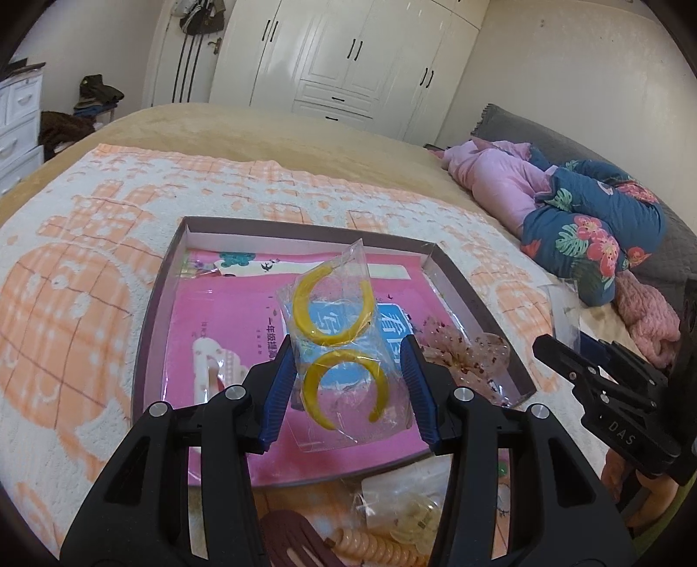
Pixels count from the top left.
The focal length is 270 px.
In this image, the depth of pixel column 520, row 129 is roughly 1410 millimeters.
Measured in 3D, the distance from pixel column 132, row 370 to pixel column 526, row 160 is 1799 millimeters.
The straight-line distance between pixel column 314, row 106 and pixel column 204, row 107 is 1459 millimeters.
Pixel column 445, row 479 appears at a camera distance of 136 millimeters.
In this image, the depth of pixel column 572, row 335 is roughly 151 millimeters.
